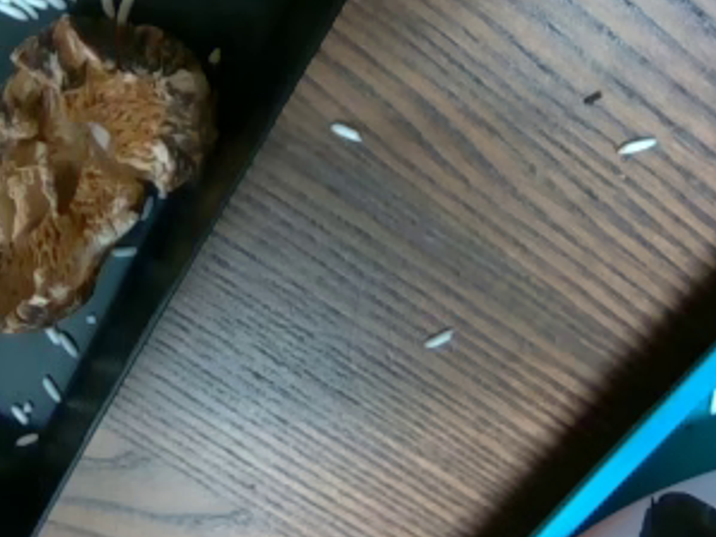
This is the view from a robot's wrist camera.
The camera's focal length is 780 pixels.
The estimated depth of the surface at <13, 526> from the camera is 17.5 centimeters.
The estimated depth of the surface at <592, 87> from the camera is 15.2 centimeters.
The estimated depth of the surface at <116, 185> from the camera is 14.1 centimeters.
The estimated depth of the surface at <183, 480> from the camera is 19.2 centimeters.
The estimated depth of the surface at <714, 360> from the camera is 16.0 centimeters.
